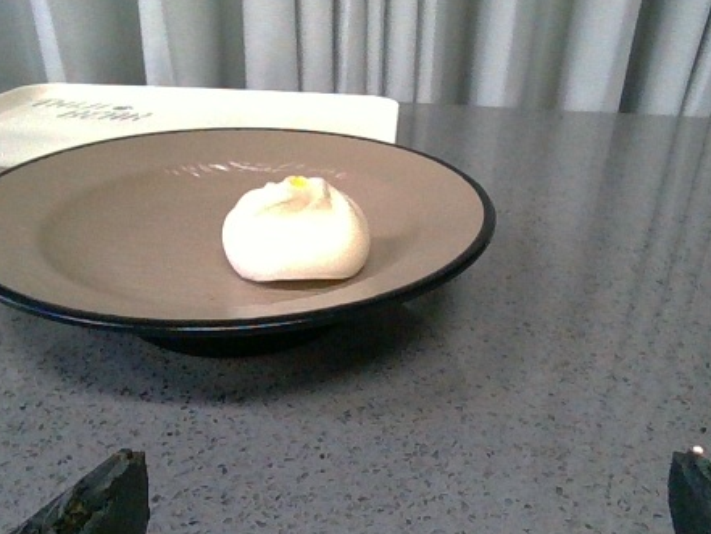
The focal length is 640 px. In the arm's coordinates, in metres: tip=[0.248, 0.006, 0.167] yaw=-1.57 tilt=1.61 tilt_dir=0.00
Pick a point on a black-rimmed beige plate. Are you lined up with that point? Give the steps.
Black-rimmed beige plate: at (70, 221)
Where the gripper would land, going straight down: below the picture
Gap right in the picture: about -0.133 m
Gap up in the picture: about 0.200 m
Picture right, in the arm's axes = (cos(yaw), sin(yaw)) = (cos(-1.57), sin(-1.57)) = (0.001, -1.000)
Picture up, in the arm's axes = (-sin(yaw), cos(yaw)) = (1.000, 0.001)
Move = gap right * picture right + gap up * picture up = -0.133 * (0.001, -1.000) + 0.200 * (1.000, 0.001) = (0.200, 0.133) m
Goal = tip + move = (0.248, 0.006) + (0.200, 0.133) = (0.448, 0.139) m
Length of the move = sqrt(0.200^2 + 0.133^2) = 0.240 m
Lined up (within 0.02 m)? 0.240 >= 0.02, so no
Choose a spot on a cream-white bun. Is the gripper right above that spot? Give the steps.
Cream-white bun: at (297, 231)
Where the gripper would land, going straight down: below the picture
Gap right in the picture: about -0.026 m
Gap up in the picture: about 0.156 m
Picture right, in the arm's axes = (cos(yaw), sin(yaw)) = (cos(-1.57), sin(-1.57)) = (0.001, -1.000)
Picture up, in the arm's axes = (-sin(yaw), cos(yaw)) = (1.000, 0.001)
Move = gap right * picture right + gap up * picture up = -0.026 * (0.001, -1.000) + 0.156 * (1.000, 0.001) = (0.156, 0.026) m
Goal = tip + move = (0.248, 0.006) + (0.156, 0.026) = (0.404, 0.032) m
Length of the move = sqrt(0.156^2 + 0.026^2) = 0.158 m
Lined up (within 0.02 m)? 0.158 >= 0.02, so no
